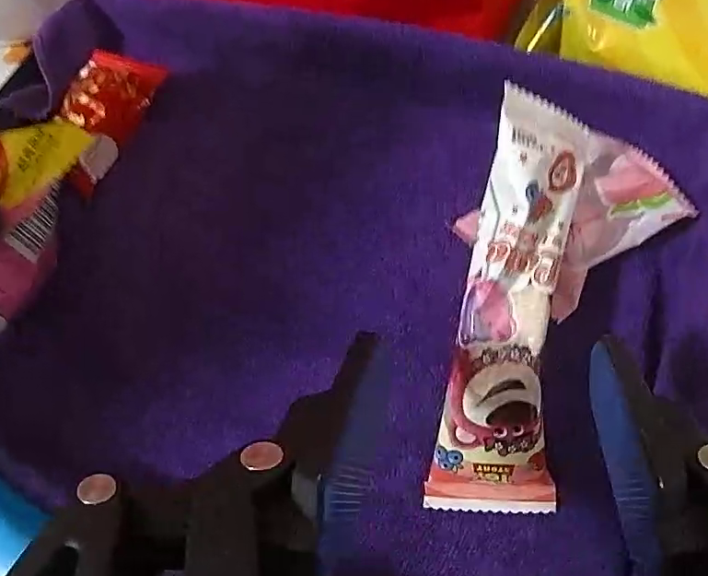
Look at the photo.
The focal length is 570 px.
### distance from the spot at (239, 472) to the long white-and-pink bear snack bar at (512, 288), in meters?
0.100 m

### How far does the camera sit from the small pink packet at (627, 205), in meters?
0.167 m

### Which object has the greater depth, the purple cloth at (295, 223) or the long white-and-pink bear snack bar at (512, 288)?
the purple cloth

